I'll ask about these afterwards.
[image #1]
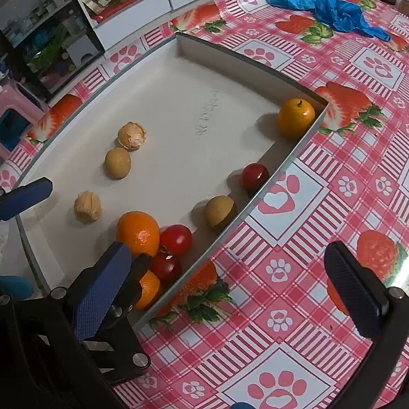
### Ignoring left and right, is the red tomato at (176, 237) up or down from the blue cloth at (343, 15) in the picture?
down

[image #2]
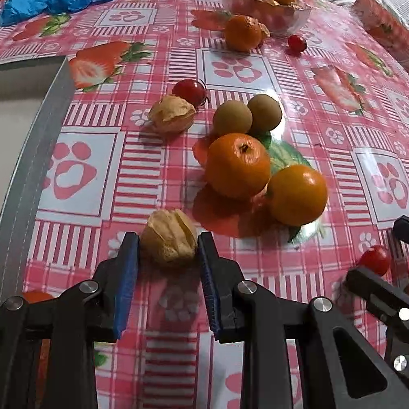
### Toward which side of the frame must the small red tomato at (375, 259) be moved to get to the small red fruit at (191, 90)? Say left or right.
left

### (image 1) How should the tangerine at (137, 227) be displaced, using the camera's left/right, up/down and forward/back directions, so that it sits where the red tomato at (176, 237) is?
right: 26 mm, down: 8 mm, forward: 10 mm

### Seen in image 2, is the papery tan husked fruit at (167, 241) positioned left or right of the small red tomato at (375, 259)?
left

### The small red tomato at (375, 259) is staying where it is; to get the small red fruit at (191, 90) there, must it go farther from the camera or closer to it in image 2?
closer

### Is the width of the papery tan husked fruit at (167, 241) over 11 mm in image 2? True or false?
true

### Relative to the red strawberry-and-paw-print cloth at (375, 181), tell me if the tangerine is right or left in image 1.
left

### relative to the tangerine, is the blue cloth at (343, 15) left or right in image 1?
right

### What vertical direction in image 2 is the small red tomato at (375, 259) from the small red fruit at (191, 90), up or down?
down

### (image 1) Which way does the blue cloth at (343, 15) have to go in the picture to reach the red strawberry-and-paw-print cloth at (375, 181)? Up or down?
down

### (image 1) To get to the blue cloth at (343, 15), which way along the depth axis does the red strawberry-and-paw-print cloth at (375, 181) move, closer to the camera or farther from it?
farther

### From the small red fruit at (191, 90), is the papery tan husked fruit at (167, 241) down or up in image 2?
down

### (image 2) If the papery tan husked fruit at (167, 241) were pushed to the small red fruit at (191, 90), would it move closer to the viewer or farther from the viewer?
farther

